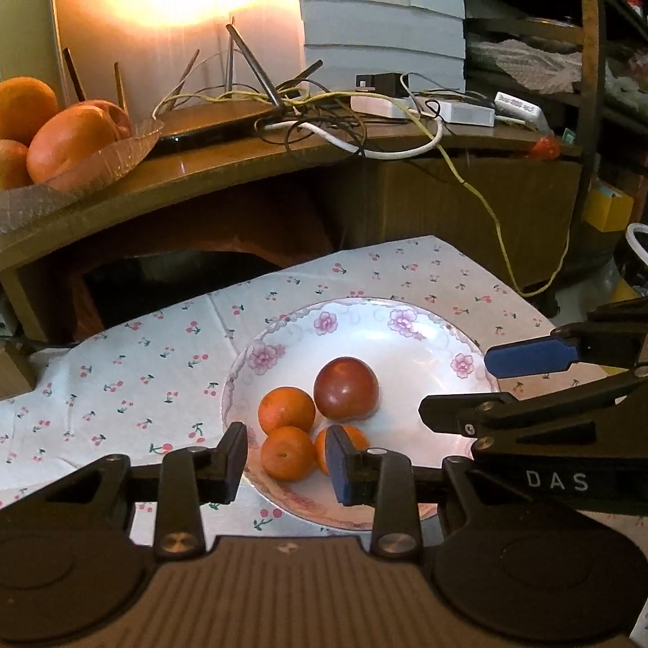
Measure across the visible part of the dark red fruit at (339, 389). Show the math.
Actual span ≈ 4.1 cm
Edges: (313, 389), (379, 389)
Span in pixels = 379 - 313 = 66 px
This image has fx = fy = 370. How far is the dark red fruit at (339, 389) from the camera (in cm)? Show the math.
Depth = focal length * actual span / span in pixels = 370 * 4.1 / 66 = 23.0 cm
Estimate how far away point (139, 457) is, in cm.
24.3
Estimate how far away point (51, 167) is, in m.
0.22
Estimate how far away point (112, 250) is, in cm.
37.3
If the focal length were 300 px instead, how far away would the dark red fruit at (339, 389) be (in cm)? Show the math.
Depth = focal length * actual span / span in pixels = 300 * 4.1 / 66 = 18.6 cm
